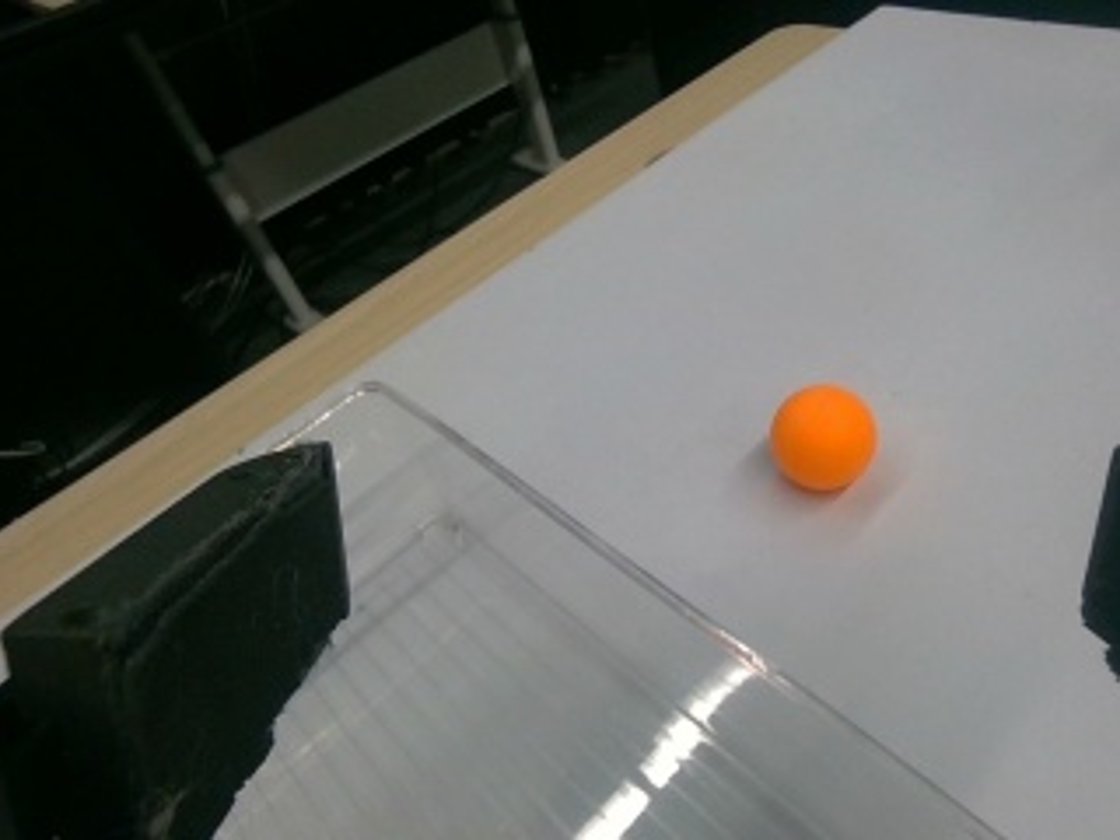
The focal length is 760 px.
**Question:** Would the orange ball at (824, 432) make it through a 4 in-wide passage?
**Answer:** yep

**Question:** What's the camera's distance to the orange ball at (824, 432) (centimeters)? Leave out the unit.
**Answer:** 28.3

